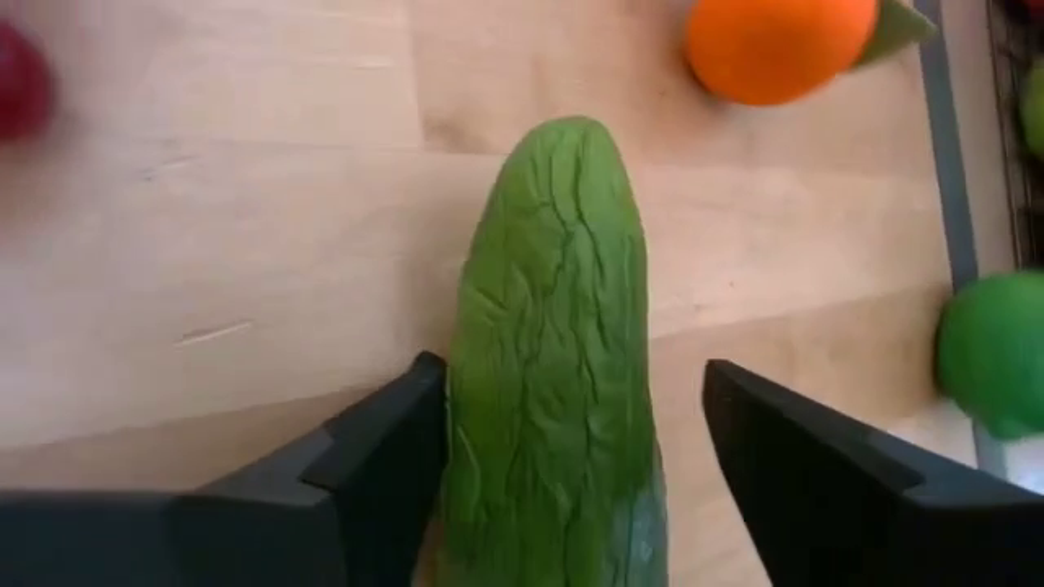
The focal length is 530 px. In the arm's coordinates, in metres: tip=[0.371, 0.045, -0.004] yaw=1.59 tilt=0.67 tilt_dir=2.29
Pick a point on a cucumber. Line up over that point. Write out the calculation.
Cucumber: pixel (555, 359)
Where the gripper would land: (575, 390)
Error right in the image ~ -0.020 m
Error up in the image ~ 0.008 m
Image right, in the arm's axes = (cos(yaw), sin(yaw)) = (cos(1.59), sin(1.59)) = (-0.019, 1.000)
Image up, in the arm's axes = (-sin(yaw), cos(yaw)) = (-1.000, -0.019)
Move = error right * image right + error up * image up = -0.020 * (-0.019, 1.000) + 0.008 * (-1.000, -0.019) = (-0.008, -0.020) m
New position = tip + move = (0.371, 0.045) + (-0.008, -0.020) = (0.363, 0.025) m
Distance to move = sqrt((-0.008)**2 + (-0.020)**2) = 0.022 m
Lined up to begin with (within 0.02 m)? 0.022 >= 0.02, so no
